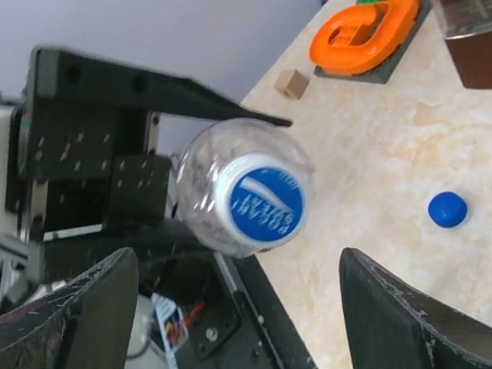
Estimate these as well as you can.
Imagine walking toward the camera from a point far beyond both objects along its line of sight. Which would you reach second, the blue cap at x=449, y=205 or the white cap at x=259, y=188?
Answer:
the white cap
Does nudging the white cap at x=259, y=188 toward the right edge of the picture mean closing in on the blue cap at x=449, y=205 sideways?
Answer:
yes
Suppose a cable pulls the white cap at x=259, y=188 and the blue cap at x=449, y=205 toward the lens at the same speed. Does the blue cap at x=449, y=205 arrive first?
Answer:
no
Going sideways from the right border of the picture to the white cap at x=259, y=188, would the path cross the blue cap at x=449, y=205's horizontal position?
Answer:
yes
